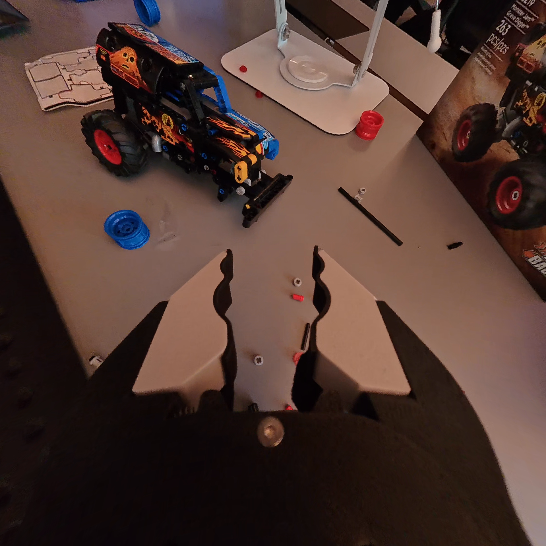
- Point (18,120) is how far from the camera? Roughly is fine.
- 26 cm
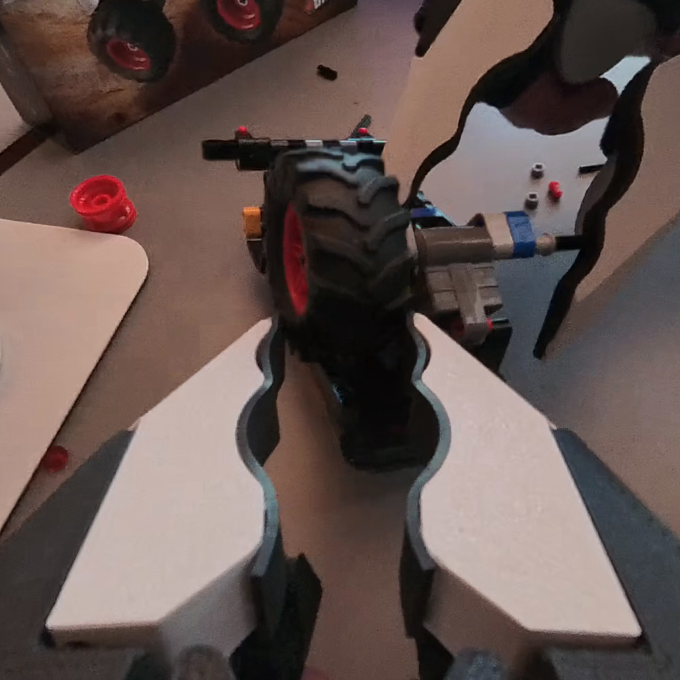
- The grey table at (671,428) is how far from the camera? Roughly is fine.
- 22 cm
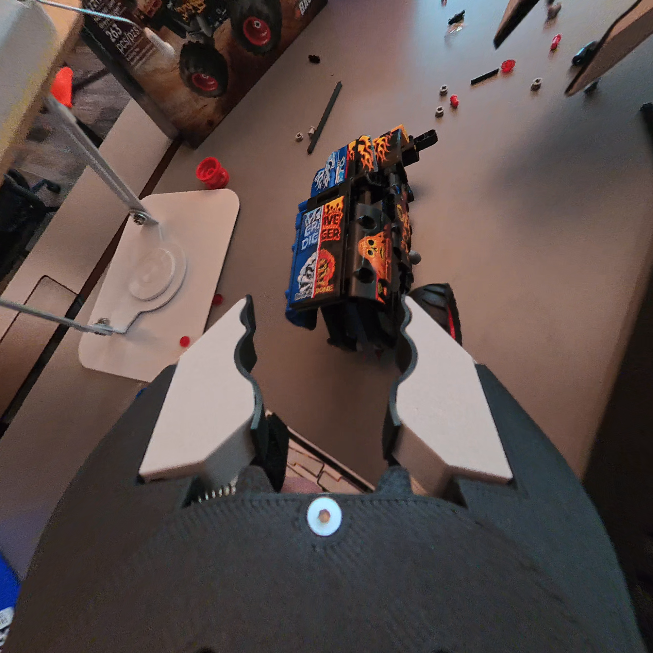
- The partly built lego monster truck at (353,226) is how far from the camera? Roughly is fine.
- 14 cm
